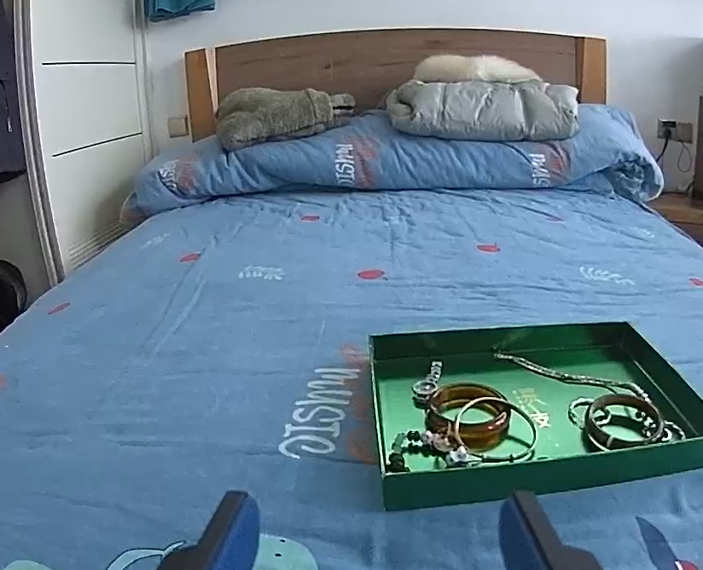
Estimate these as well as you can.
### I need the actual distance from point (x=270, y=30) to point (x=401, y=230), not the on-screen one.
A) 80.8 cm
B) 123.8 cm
B) 123.8 cm

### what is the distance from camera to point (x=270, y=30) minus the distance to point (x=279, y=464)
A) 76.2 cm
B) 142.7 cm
B) 142.7 cm

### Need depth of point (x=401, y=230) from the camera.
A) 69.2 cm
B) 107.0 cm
B) 107.0 cm

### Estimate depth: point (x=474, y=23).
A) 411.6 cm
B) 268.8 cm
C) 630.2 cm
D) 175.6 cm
D) 175.6 cm

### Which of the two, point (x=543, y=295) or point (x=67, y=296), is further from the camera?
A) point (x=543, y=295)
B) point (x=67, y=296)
B) point (x=67, y=296)

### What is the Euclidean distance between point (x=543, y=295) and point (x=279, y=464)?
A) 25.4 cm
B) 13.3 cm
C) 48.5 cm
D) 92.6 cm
C) 48.5 cm

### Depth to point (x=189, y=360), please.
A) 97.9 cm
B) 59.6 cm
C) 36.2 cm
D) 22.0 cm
B) 59.6 cm

